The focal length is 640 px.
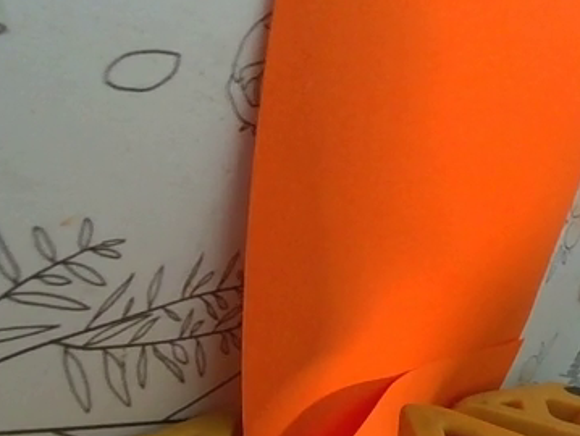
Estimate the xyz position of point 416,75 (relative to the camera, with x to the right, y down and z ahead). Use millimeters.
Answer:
(18, -21, 91)

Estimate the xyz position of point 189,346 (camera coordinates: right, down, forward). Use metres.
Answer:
(-0.013, 0.017, 0.085)

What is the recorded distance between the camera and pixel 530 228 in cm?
13.5

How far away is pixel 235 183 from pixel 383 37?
0.091 feet

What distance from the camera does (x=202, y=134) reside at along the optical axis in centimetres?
7.4

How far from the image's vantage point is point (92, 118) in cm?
6.4

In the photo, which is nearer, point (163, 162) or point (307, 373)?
point (163, 162)

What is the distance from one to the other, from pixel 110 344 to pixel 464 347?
0.086 meters

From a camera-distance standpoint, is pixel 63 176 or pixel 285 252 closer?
pixel 63 176

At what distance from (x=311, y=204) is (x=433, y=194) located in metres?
0.027

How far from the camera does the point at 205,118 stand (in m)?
0.073

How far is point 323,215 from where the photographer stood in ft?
0.294

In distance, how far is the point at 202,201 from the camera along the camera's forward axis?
0.254 ft

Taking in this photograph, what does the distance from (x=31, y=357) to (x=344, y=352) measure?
5.0cm

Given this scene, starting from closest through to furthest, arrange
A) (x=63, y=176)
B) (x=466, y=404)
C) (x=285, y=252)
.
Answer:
(x=63, y=176)
(x=285, y=252)
(x=466, y=404)

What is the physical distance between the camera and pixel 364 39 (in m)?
0.082

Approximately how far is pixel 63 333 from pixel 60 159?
2.1 centimetres

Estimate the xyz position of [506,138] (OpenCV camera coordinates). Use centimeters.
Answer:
(3.9, -1.5, 11.4)

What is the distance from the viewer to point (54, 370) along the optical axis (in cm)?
7.3

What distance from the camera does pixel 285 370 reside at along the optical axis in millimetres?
95

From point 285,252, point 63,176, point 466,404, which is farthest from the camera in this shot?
point 466,404

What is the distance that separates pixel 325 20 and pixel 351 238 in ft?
0.107
